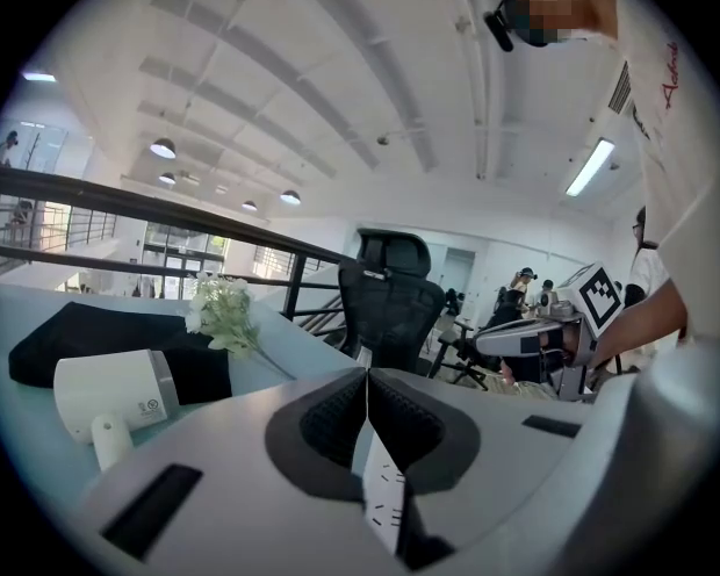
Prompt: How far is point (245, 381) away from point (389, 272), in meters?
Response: ~0.55 metres

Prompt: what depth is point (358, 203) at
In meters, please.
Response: ~4.28 metres

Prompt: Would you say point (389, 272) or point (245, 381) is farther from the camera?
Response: Point (389, 272)

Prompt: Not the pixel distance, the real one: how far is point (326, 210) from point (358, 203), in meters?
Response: ~1.05 metres

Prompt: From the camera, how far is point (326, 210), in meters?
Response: ~4.79 metres

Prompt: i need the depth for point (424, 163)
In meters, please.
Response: ~3.13 metres

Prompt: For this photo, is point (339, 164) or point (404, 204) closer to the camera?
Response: Point (404, 204)

